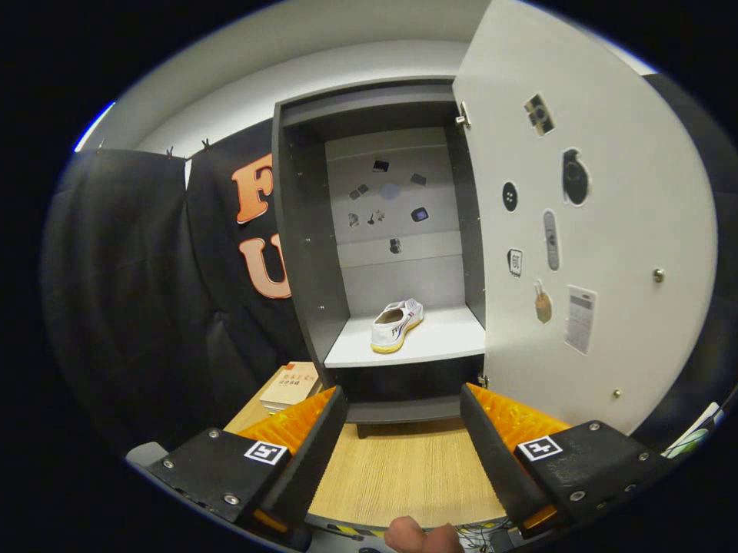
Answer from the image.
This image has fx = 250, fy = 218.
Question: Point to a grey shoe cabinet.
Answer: (305, 230)

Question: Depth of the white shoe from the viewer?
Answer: Around 51.5 cm

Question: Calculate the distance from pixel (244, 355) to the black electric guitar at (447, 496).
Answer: The camera can't see the black electric guitar from here.

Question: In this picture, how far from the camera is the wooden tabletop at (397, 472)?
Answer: Around 41.1 cm

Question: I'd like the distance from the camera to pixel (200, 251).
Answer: Around 103.5 cm

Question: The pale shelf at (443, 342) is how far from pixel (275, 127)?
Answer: Around 60.2 cm

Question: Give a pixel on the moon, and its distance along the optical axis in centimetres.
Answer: I can't tell, because I don't see any moon.

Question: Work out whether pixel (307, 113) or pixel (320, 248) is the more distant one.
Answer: Pixel (320, 248)

